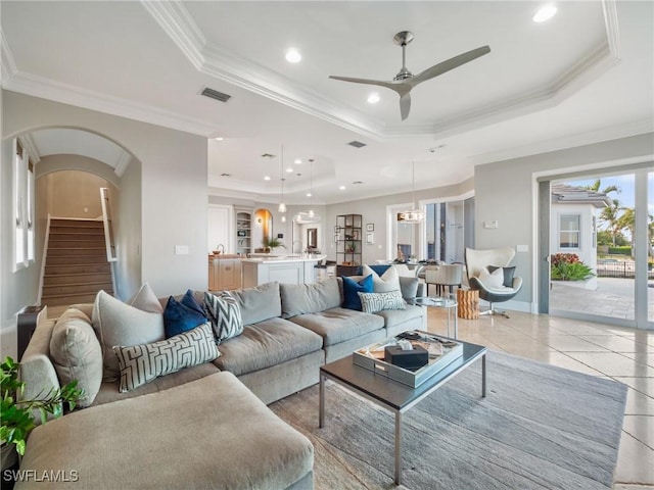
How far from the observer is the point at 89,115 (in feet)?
10.6

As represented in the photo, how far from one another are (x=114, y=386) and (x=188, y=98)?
9.54ft

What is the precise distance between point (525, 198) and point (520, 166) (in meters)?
0.57

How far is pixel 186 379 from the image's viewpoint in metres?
1.85

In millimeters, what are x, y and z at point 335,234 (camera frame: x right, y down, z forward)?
(311, -385, 10516)

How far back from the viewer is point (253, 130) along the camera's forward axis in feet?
13.4

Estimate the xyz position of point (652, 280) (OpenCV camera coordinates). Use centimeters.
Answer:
(458, 50, 412)

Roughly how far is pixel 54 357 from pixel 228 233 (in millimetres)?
7859

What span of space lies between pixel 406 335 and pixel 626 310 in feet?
13.9

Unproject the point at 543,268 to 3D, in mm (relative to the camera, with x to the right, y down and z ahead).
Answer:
(3766, 418, 5113)

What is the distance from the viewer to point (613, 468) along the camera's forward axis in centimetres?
167

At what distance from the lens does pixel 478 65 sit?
300cm

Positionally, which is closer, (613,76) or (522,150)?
(613,76)

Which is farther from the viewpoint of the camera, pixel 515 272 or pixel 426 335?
pixel 515 272

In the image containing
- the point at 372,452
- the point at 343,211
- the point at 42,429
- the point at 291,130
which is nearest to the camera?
the point at 42,429

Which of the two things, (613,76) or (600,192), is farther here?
(600,192)

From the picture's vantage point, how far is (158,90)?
3.09m

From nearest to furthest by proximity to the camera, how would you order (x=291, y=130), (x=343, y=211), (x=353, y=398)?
(x=353, y=398), (x=291, y=130), (x=343, y=211)

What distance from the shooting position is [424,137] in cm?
461

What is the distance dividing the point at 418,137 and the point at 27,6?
4.35 metres

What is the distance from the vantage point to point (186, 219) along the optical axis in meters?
3.95

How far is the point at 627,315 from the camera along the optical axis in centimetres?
432

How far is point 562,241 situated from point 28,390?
6.54m
